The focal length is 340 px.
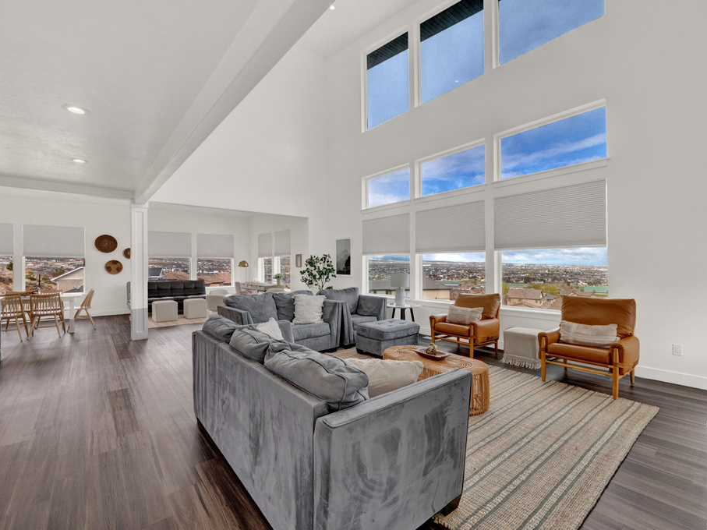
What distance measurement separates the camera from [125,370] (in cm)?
416

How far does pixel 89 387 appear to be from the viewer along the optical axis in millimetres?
3562

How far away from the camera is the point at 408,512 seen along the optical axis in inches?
60.5

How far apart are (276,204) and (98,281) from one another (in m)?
4.78

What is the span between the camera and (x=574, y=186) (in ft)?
14.7

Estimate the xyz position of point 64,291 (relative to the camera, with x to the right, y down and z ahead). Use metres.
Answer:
(-6.77, 0.63, 7.89)

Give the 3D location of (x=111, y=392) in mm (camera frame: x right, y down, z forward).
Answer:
(-2458, 1293, 3435)

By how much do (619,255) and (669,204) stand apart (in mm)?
700

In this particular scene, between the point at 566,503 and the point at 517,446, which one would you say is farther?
the point at 517,446

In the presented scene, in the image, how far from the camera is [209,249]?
10210mm

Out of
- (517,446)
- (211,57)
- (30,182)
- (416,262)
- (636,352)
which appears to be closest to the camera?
(211,57)

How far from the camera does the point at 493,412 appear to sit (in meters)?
2.98

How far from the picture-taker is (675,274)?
12.2 feet

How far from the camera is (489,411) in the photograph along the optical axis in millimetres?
3011

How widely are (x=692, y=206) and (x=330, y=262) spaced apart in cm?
619

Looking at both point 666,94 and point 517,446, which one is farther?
point 666,94

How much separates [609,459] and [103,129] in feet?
15.4

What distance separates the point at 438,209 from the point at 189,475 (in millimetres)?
5230

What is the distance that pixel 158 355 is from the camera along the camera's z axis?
16.1 ft

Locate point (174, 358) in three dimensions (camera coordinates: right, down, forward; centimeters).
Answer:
(-249, 129, 471)

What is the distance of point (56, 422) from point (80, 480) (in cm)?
108

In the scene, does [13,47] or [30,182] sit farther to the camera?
[30,182]

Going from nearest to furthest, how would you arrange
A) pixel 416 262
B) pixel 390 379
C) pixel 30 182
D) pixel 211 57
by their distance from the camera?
pixel 390 379 → pixel 211 57 → pixel 30 182 → pixel 416 262
